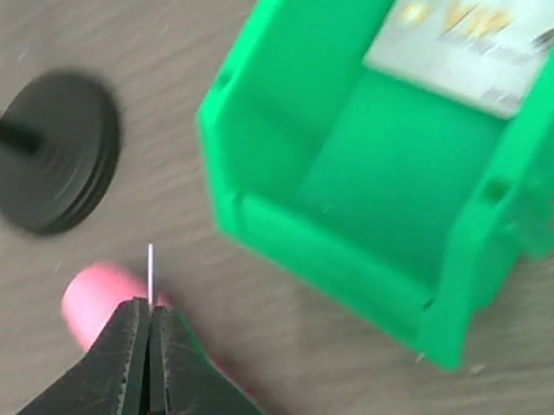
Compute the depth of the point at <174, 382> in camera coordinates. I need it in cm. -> Approx. 9.7cm
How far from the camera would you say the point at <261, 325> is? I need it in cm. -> Approx. 32.5cm
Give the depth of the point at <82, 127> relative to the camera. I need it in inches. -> Approx. 15.9in
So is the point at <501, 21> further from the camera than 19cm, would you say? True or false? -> True
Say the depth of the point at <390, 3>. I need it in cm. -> Approx. 32.7cm
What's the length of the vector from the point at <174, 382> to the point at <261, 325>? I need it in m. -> Approx. 0.231m
